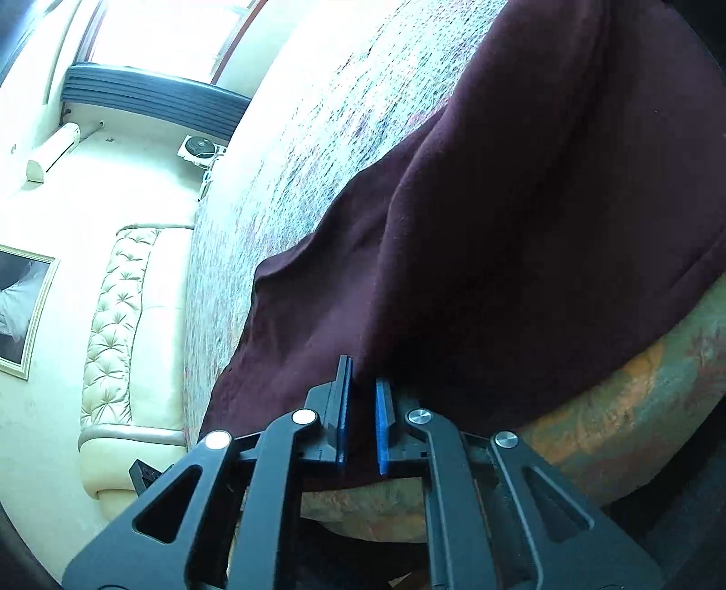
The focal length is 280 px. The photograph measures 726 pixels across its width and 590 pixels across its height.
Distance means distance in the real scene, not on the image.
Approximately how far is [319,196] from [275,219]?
0.379ft

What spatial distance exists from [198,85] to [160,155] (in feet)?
2.683

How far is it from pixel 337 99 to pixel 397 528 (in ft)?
1.476

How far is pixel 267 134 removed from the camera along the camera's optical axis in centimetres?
54.4

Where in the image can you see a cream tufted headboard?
(119, 326)

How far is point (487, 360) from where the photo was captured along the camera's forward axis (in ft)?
0.383

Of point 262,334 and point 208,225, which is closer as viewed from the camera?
point 262,334

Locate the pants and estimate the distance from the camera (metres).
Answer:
(522, 228), 0.108 metres

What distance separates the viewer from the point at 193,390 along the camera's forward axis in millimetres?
773

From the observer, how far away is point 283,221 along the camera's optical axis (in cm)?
33.3

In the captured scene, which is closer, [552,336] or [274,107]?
[552,336]

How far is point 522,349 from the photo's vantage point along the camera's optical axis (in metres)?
0.106

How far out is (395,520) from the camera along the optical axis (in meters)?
0.156

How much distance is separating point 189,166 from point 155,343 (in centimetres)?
200.2

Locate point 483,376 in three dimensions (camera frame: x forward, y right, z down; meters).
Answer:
(0.118, 0.055, 0.037)

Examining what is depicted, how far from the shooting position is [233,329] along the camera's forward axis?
43.6 cm

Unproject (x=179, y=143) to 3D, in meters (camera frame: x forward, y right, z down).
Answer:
(2.193, -2.008, -1.651)

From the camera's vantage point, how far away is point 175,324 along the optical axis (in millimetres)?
1145

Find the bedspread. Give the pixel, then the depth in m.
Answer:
[326,136], 0.289 m

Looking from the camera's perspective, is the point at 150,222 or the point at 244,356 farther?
the point at 150,222
